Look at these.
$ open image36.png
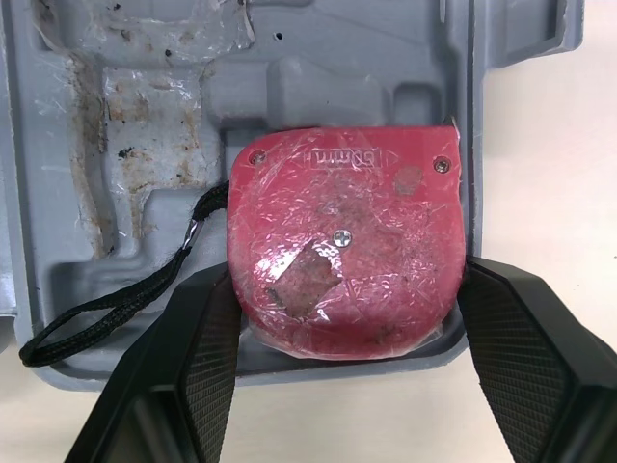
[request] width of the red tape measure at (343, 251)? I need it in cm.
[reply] 5.7
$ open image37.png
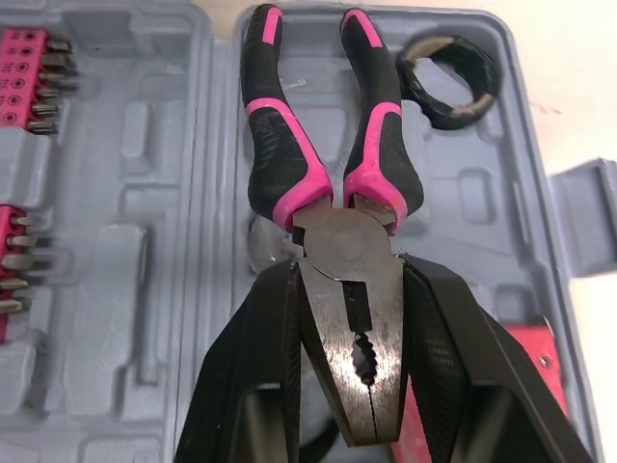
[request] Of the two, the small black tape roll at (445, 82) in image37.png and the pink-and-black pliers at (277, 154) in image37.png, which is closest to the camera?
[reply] pink-and-black pliers
